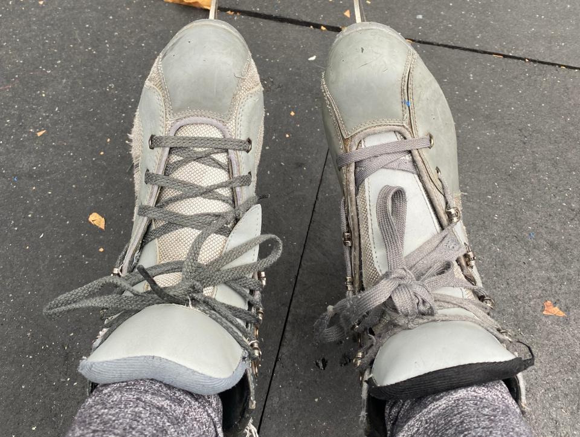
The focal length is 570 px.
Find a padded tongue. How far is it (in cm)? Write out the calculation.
Pixel: (428, 341)
Endpoints: (366, 137), (451, 388)
Span in pixels = √((451 - 366)² + (388 - 137)²) = 265 px
True span ≈ 17.1 cm
Depth = focal length · true span / span in pixels = 570 · 17.1 / 265 = 36.8 cm
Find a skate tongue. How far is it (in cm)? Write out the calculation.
Pixel: (193, 206)
Endpoints: (177, 282), (208, 124)
Span in pixels = √((208 - 177)² + (282 - 124)²) = 161 px
True span ≈ 13.2 cm
Depth = focal length · true span / span in pixels = 570 · 13.2 / 161 = 46.7 cm
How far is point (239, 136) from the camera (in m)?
0.500
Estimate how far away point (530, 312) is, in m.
0.532
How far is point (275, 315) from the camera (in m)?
0.526
